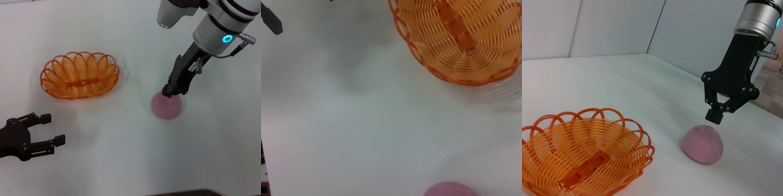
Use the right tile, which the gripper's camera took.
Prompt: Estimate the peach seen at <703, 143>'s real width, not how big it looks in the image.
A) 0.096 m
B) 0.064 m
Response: B

